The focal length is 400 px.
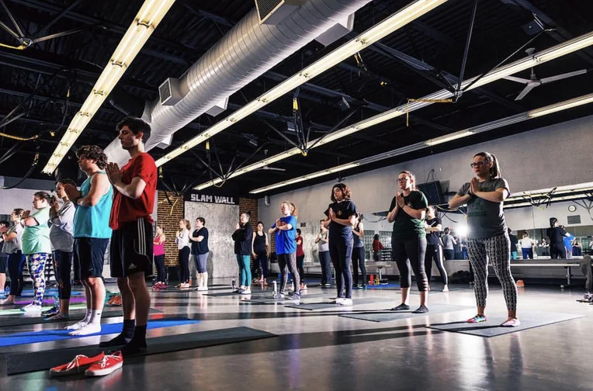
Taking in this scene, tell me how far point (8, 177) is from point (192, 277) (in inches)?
239

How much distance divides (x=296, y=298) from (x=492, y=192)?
3.42 meters

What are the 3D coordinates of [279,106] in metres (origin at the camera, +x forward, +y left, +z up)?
(8.87, 0.37, 1.98)

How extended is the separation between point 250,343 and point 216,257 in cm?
1261

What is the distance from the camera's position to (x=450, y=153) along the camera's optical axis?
33.2 feet

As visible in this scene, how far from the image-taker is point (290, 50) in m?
4.35

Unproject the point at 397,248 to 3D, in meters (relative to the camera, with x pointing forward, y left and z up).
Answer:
(4.30, -1.09, -0.58)

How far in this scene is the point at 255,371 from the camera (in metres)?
2.03

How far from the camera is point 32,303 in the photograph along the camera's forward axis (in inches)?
191

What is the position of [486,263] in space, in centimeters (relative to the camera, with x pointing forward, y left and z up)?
(344, -164, -59)

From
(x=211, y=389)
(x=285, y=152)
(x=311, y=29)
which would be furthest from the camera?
(x=285, y=152)

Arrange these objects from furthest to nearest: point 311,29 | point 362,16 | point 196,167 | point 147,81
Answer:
point 196,167
point 147,81
point 362,16
point 311,29

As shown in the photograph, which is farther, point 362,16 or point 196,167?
point 196,167

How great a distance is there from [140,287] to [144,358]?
41cm

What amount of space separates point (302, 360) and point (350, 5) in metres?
3.00

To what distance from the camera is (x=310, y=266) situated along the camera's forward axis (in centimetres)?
1447

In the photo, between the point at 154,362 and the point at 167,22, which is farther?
the point at 167,22

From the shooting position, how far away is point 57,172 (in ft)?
34.7

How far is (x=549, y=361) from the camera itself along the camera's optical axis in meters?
2.16

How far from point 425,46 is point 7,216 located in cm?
1212

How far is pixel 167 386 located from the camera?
5.86ft

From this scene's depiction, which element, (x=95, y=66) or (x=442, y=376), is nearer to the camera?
(x=442, y=376)

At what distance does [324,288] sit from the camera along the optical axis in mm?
8086
